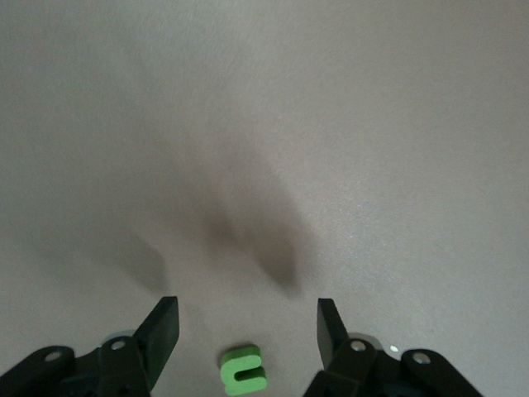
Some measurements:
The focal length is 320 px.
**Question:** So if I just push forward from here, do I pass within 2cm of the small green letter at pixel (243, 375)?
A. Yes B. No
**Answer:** B

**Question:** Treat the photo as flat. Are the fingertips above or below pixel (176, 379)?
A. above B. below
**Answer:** A

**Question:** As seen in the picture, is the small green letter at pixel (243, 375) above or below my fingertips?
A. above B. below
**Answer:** B

